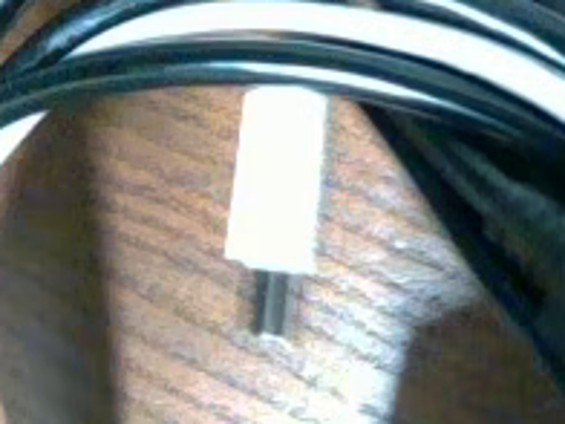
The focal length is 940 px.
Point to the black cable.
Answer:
(477, 105)

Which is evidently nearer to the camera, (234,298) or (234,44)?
(234,44)

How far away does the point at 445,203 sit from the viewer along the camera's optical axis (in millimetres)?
91

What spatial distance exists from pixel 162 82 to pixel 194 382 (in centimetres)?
4.5

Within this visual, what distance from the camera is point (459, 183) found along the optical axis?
86 millimetres

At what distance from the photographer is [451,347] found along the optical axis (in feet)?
0.350

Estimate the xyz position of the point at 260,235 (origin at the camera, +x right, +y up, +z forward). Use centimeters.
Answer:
(-0.2, -0.3, 11.5)

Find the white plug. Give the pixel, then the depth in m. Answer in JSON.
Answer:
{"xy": [272, 223], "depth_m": 0.115}

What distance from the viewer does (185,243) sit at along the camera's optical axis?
4.95 inches

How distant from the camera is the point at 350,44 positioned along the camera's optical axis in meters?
0.086

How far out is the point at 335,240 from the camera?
114 millimetres

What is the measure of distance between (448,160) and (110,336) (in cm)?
6.2

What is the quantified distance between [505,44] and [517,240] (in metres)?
0.017

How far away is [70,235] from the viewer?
0.444 ft

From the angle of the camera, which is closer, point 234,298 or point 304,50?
point 304,50

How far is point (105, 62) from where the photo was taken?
0.325ft

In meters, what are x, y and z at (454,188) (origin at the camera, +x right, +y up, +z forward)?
(0.016, 0.002, 0.089)
